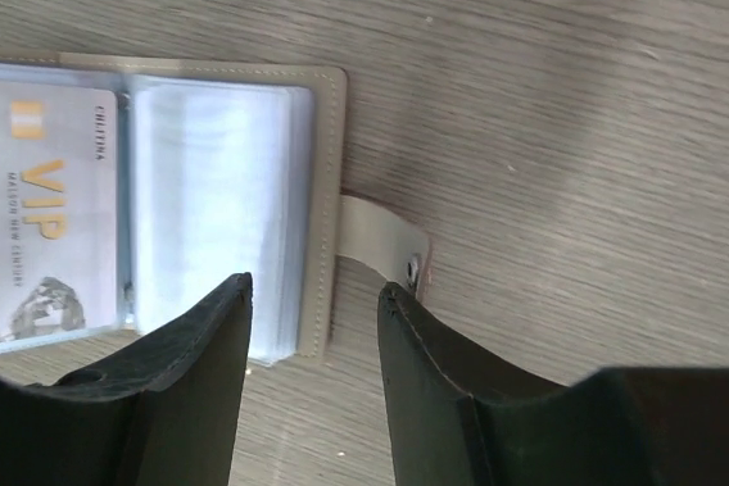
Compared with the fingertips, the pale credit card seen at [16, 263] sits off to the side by 10 centimetres to the left.
